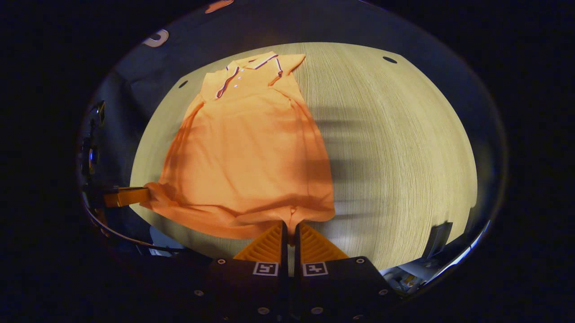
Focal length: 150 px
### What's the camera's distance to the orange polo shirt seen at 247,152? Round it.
About 21 cm.

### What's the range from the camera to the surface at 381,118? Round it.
About 20 cm.

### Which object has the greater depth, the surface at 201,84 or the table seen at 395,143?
The surface at 201,84.

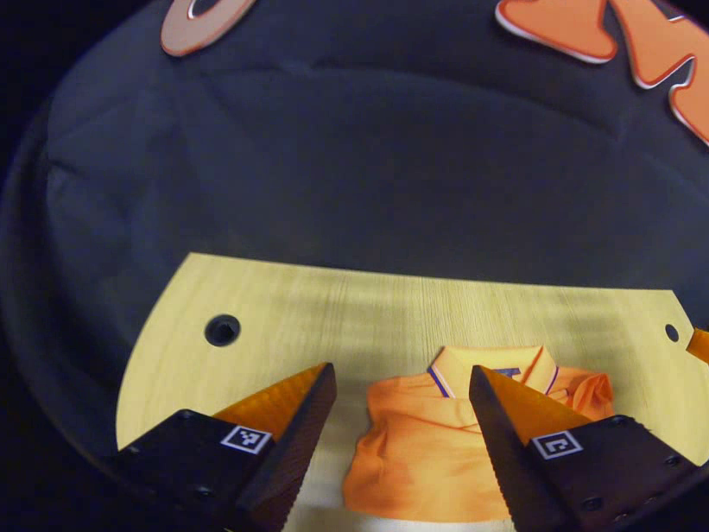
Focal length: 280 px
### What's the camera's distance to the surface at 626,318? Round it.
About 28 cm.

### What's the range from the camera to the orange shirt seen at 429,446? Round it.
About 19 cm.

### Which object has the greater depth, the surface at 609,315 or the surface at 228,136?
The surface at 609,315.

